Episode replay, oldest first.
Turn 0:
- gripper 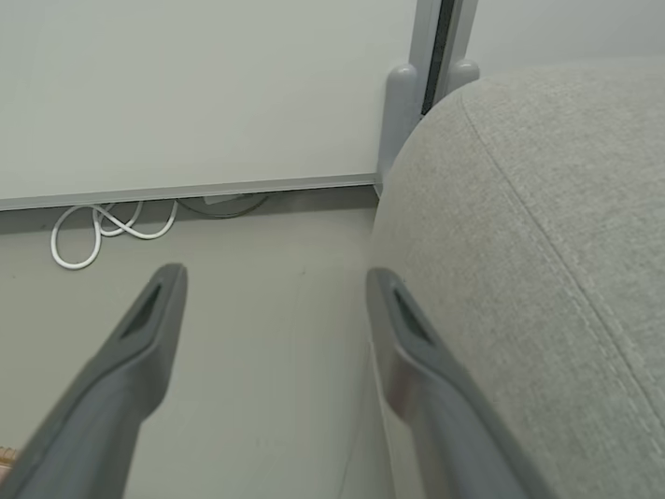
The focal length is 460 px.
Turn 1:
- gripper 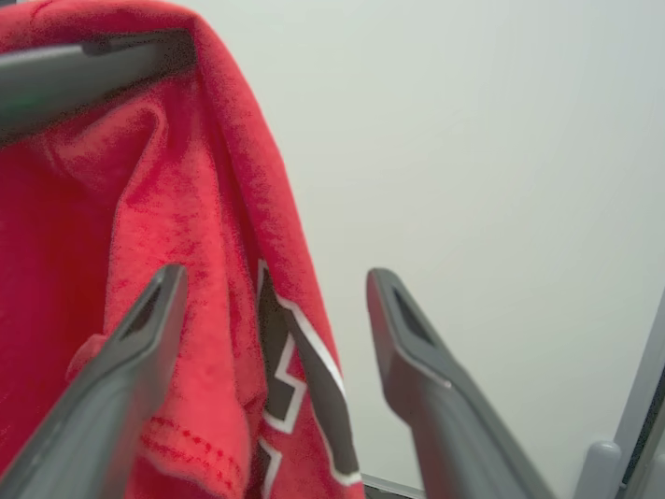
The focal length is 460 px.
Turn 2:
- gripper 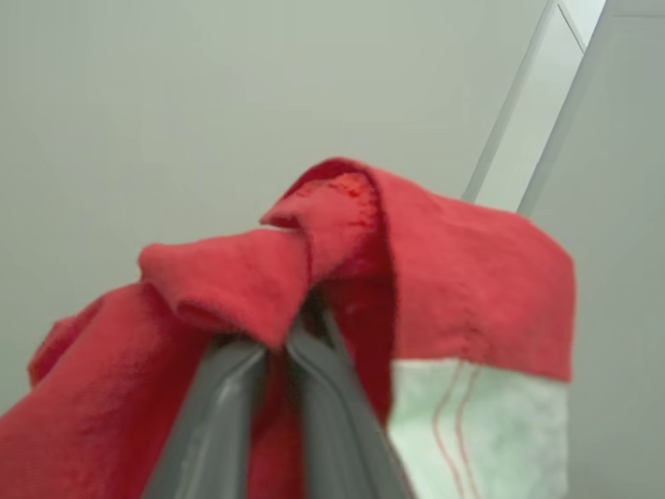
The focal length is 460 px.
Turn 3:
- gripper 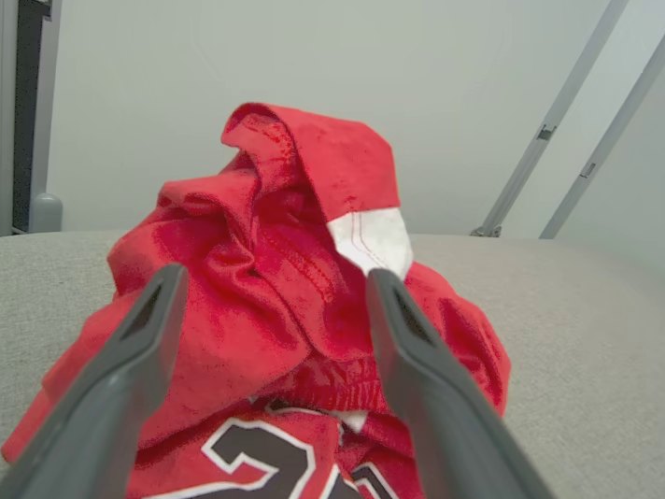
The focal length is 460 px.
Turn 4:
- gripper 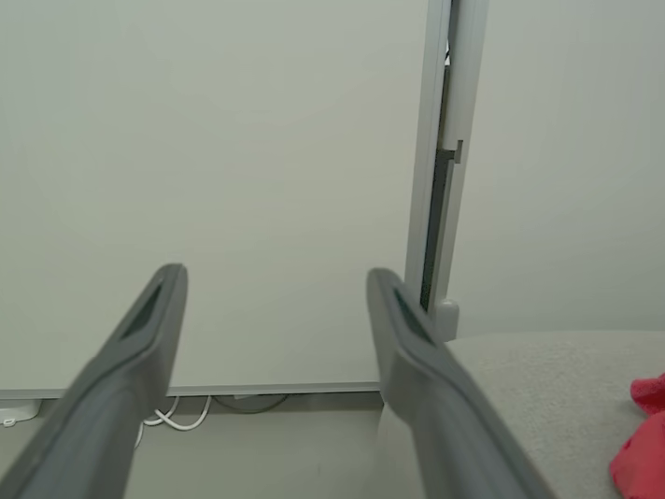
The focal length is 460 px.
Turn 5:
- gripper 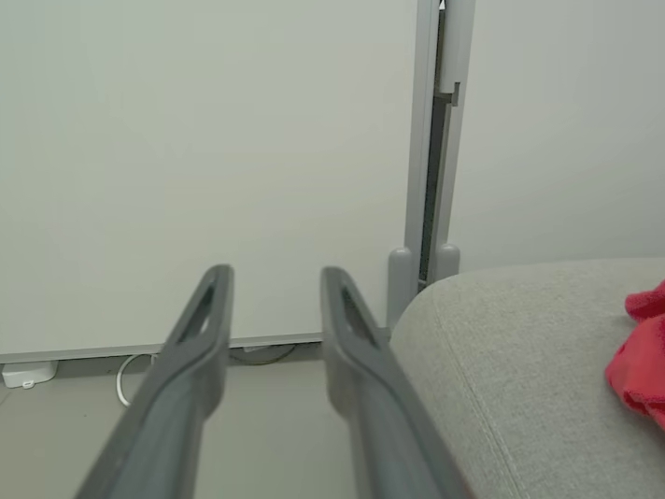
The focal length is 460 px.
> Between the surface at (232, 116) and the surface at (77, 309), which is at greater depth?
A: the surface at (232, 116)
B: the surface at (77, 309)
B: the surface at (77, 309)
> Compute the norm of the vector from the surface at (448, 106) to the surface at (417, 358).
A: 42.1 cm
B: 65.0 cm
A: 42.1 cm
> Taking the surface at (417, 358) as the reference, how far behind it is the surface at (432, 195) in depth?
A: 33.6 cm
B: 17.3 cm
A: 33.6 cm
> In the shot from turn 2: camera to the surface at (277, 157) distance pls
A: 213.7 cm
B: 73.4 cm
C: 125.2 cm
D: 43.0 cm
B: 73.4 cm
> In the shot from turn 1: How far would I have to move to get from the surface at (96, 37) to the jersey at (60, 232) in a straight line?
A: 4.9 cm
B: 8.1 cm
A: 4.9 cm
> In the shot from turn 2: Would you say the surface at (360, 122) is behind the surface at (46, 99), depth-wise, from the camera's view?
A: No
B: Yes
B: Yes
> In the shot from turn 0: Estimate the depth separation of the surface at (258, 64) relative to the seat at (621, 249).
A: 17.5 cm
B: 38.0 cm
B: 38.0 cm
